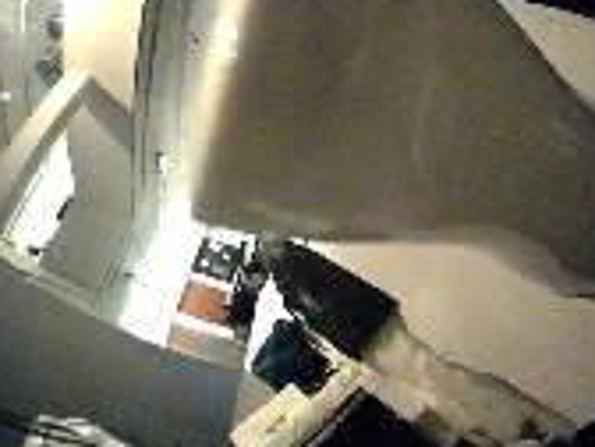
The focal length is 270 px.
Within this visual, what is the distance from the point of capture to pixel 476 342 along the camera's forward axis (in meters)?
0.227

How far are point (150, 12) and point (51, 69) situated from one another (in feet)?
7.016

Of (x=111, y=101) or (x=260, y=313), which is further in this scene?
(x=111, y=101)

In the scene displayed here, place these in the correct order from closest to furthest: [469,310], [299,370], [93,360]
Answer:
[469,310], [299,370], [93,360]

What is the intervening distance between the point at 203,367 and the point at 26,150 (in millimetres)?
3305

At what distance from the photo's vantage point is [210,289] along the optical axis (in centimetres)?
655.8

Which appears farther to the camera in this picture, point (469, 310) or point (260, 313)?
point (260, 313)

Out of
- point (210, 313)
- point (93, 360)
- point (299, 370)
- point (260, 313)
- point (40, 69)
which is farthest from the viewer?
point (210, 313)

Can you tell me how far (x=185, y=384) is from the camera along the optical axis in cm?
216.3

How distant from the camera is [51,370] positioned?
5.601ft

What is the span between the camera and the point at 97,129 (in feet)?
10.269

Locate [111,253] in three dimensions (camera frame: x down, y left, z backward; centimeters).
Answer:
(62.3, 303.4, -386.0)

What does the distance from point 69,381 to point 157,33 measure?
426.0 cm

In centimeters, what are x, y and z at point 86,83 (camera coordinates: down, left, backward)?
(-187.7, 297.3, -272.4)

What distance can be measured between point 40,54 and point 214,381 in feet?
17.493

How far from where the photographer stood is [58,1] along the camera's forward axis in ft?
7.383

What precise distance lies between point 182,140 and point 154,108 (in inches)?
53.44

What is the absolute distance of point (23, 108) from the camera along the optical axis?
9.173 feet

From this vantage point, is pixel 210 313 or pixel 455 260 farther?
pixel 210 313

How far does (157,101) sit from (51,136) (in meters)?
1.697

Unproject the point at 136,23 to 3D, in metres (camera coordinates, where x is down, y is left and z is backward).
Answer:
(-2.429, 1.974, -2.341)

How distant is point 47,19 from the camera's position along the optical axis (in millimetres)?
2300

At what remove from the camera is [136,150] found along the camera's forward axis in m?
3.488
